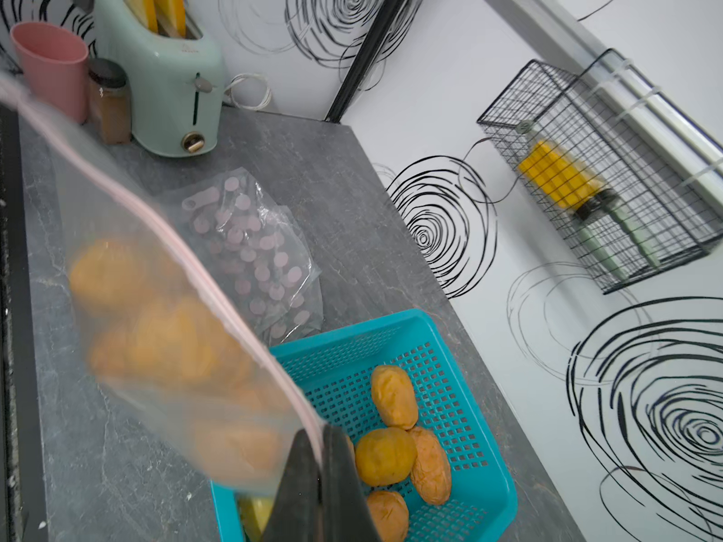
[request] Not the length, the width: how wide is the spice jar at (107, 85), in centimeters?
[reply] 5.5 cm
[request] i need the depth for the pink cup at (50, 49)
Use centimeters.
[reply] 41.7 cm
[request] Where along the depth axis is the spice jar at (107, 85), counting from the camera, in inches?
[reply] 16.5 in
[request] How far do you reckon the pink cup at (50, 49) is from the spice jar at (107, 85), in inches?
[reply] 3.6 in
